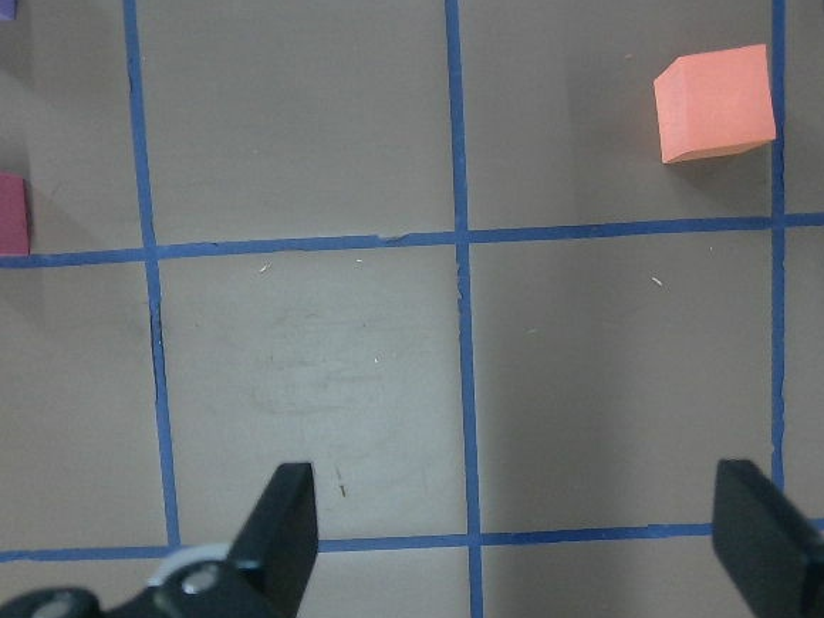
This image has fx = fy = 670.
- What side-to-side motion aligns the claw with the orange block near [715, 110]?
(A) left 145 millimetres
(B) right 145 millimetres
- (B)
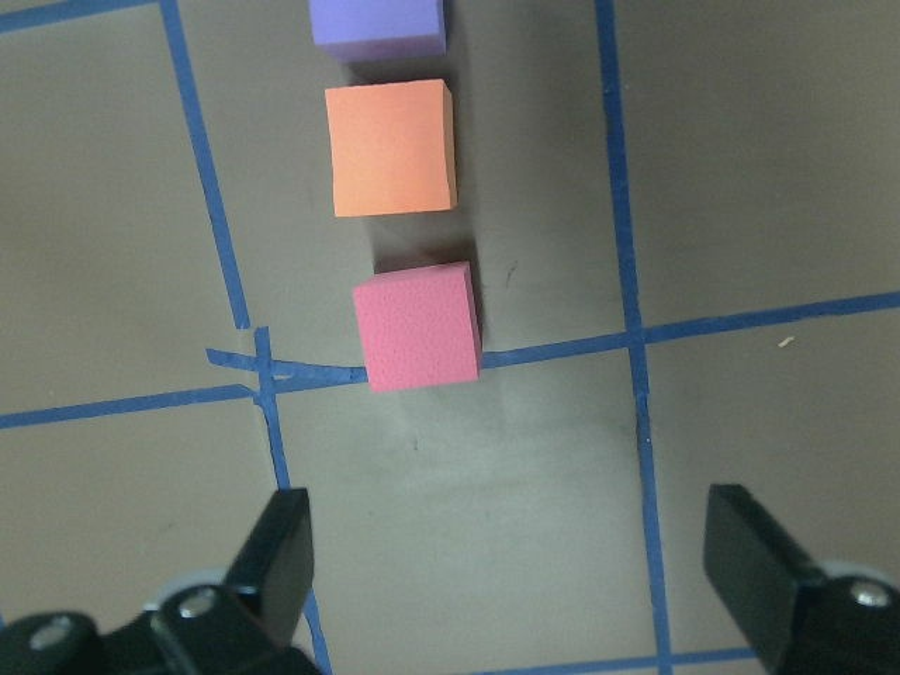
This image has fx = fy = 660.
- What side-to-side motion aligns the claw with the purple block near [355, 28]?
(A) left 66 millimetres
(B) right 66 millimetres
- (A)
